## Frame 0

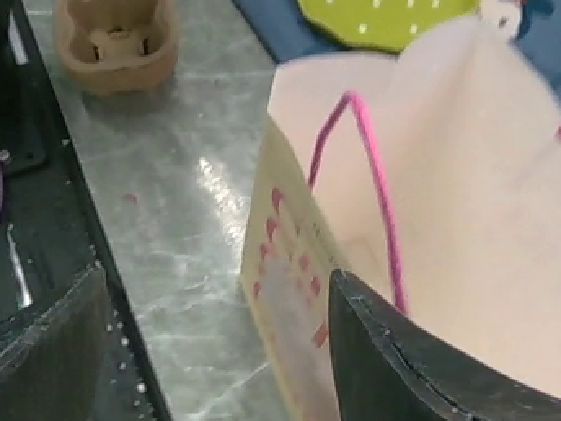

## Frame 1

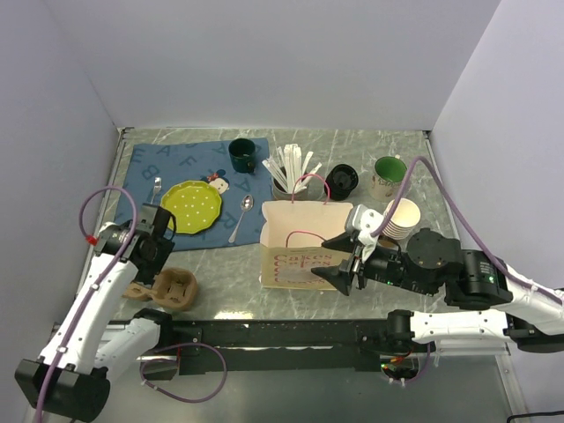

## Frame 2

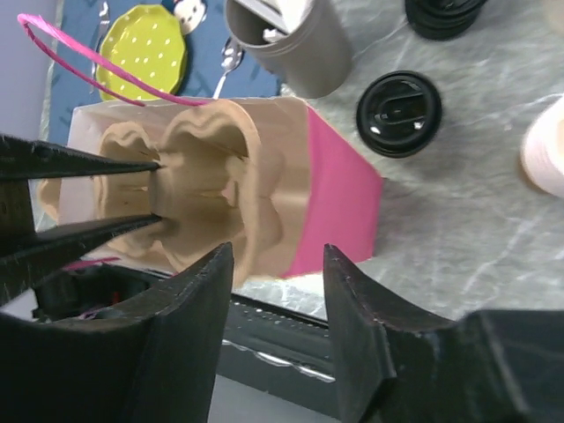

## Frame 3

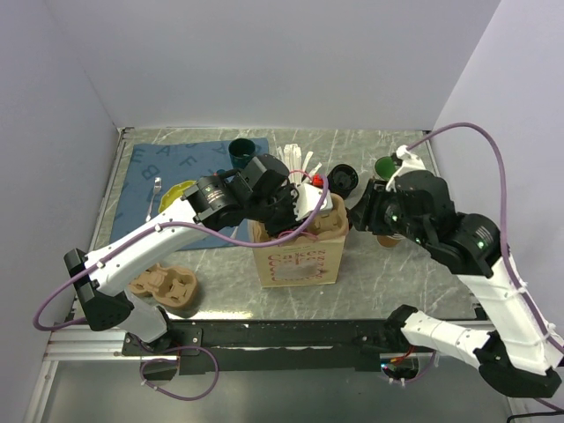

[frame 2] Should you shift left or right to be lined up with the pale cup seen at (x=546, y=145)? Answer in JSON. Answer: {"value": "right"}
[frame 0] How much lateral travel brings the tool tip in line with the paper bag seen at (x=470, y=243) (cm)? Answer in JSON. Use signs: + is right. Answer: {"right_cm": 14.1}
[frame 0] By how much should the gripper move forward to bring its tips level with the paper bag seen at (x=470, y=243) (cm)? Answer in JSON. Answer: {"value_cm": 14.4}
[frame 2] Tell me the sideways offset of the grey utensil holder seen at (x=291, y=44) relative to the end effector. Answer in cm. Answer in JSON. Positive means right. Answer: {"right_cm": 0.6}
